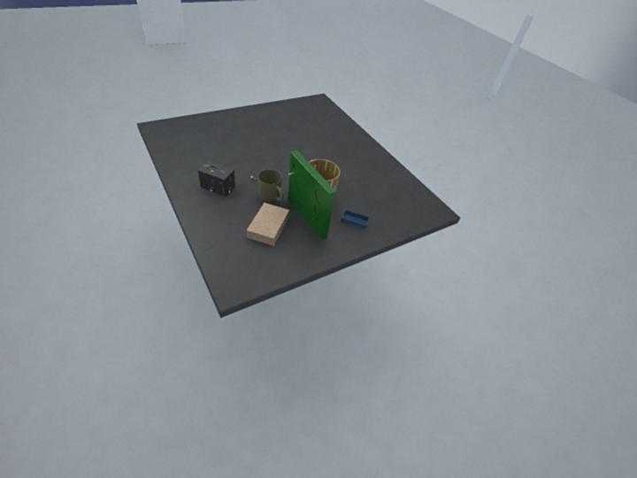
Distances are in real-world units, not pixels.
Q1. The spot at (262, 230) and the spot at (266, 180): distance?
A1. 225 millimeters

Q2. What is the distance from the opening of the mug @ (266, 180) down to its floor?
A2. 75 millimeters

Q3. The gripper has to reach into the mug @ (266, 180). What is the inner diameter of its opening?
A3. 73 millimeters

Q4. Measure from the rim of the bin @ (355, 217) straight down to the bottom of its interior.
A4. 18 millimeters

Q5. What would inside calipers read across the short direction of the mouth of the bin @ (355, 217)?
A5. 37 millimeters

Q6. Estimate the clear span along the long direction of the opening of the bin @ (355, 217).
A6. 79 millimeters

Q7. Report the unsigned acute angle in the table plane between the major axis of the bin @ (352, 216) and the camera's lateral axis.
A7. 18 degrees

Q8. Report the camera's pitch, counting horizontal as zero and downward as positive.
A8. 47 degrees

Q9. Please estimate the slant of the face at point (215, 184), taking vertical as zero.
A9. 0 degrees

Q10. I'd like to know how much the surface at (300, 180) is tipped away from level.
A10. 90 degrees

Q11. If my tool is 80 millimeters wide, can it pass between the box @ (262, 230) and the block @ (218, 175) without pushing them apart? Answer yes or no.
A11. Yes

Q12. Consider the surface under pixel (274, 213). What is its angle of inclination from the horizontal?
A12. 0 degrees

